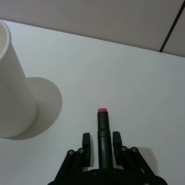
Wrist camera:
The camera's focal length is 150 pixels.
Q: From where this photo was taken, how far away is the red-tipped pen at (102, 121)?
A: about 182 mm
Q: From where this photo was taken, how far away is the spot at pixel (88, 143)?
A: about 160 mm
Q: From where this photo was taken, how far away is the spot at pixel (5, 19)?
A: about 311 mm
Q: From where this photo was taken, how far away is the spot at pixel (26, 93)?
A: about 168 mm
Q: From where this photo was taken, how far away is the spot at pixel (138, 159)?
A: about 135 mm
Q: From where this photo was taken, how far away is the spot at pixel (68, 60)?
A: about 267 mm
